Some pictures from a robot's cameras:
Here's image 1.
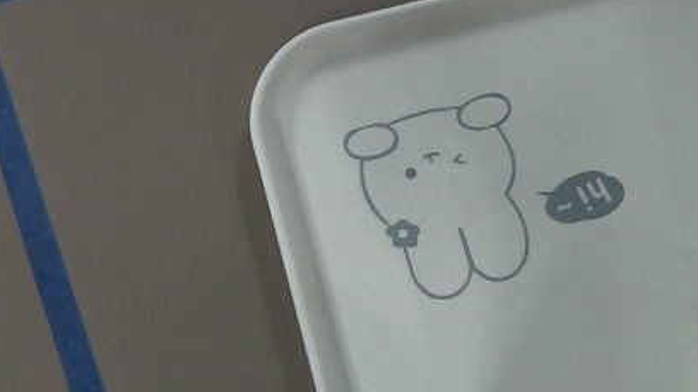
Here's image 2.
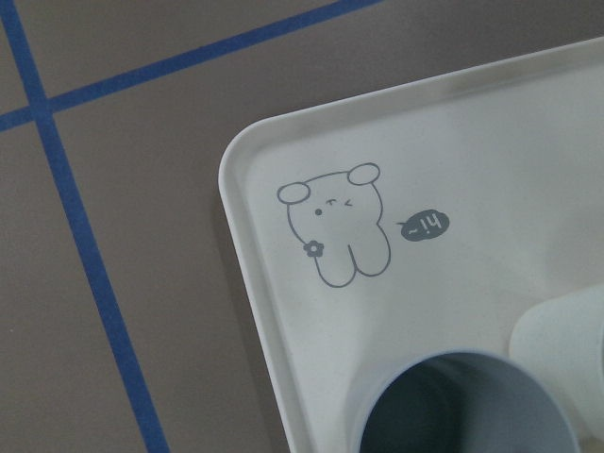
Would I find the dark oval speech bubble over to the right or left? right
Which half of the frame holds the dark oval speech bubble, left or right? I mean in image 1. right
